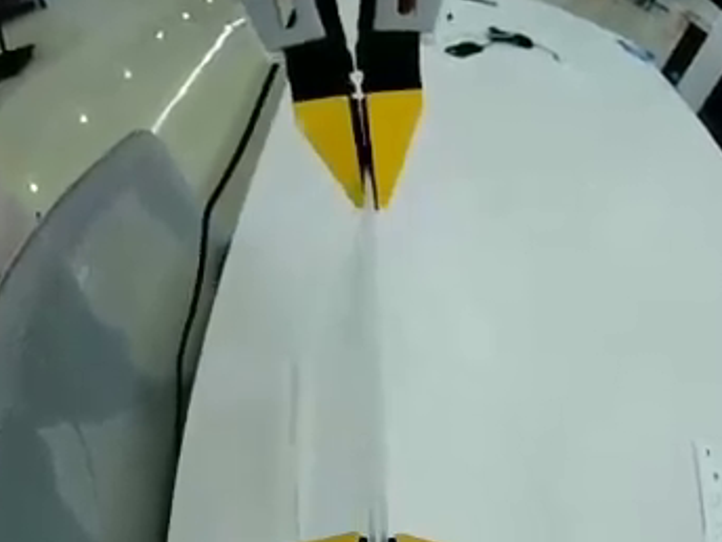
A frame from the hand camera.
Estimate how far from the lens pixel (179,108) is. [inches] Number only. 80.2
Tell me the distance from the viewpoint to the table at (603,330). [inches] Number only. 18.9
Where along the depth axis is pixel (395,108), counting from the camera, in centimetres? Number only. 15.4
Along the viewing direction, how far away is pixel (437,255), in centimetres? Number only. 50.1
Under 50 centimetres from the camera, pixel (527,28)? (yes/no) No.
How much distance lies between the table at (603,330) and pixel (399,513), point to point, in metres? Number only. 0.332
